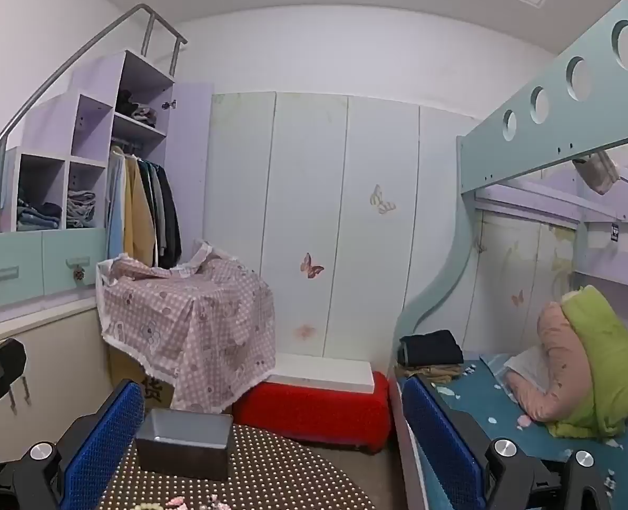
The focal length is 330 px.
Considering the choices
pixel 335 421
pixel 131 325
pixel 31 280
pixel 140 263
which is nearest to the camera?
pixel 31 280

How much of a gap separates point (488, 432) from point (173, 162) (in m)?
2.04

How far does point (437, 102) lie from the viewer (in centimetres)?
165.1

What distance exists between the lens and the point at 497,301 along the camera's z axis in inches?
64.83

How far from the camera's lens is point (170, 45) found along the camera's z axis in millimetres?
1763

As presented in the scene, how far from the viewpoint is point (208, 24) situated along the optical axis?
1753mm

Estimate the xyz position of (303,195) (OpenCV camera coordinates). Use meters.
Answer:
(-0.054, -0.323, 1.745)

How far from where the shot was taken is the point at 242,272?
5.089ft

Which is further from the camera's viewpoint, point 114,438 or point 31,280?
point 31,280

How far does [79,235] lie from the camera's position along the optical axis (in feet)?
3.50

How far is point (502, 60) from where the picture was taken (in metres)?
1.58

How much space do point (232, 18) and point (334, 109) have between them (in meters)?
1.02

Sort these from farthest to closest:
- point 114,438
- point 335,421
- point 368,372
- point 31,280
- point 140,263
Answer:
point 368,372 > point 335,421 > point 140,263 > point 31,280 > point 114,438

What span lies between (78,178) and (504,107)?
183.5 cm

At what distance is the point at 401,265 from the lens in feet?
5.61

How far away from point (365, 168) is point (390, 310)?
30.43 inches

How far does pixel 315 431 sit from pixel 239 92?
6.296 feet

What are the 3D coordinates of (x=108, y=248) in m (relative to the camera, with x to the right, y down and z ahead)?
(-0.900, -0.051, 1.242)

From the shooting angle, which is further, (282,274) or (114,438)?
(282,274)

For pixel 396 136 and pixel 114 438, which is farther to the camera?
pixel 396 136

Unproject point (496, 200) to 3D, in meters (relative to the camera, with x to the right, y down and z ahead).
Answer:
(1.014, -0.320, 1.595)

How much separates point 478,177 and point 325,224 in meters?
0.83

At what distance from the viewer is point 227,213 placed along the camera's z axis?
1780 millimetres
